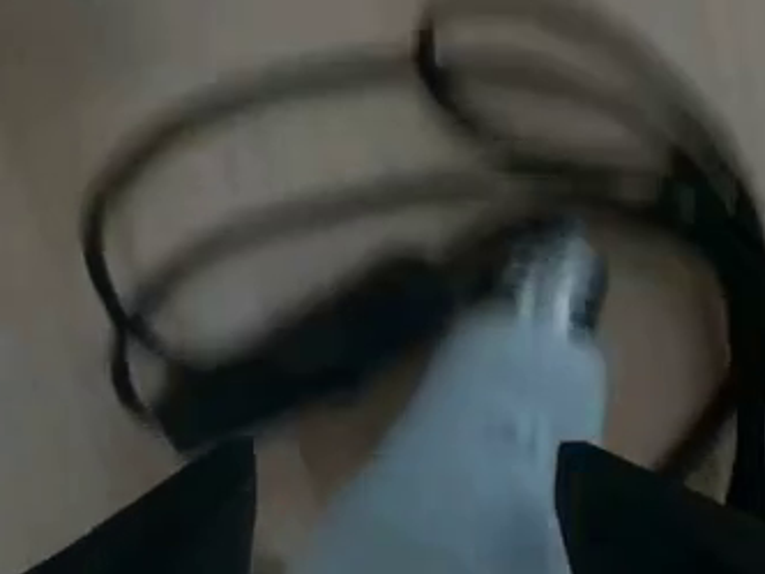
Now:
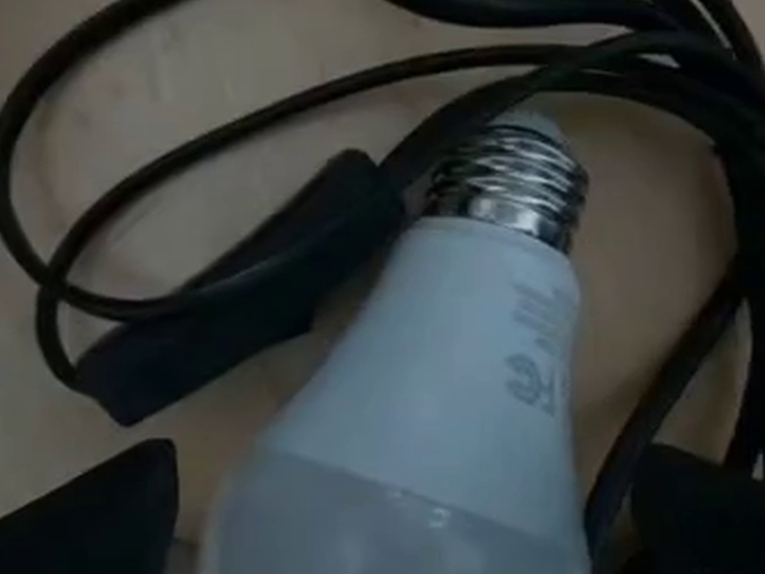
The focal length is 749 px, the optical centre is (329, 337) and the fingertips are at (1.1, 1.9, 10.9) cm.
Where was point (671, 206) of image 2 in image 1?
[676, 325]
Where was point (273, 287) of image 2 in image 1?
[324, 348]
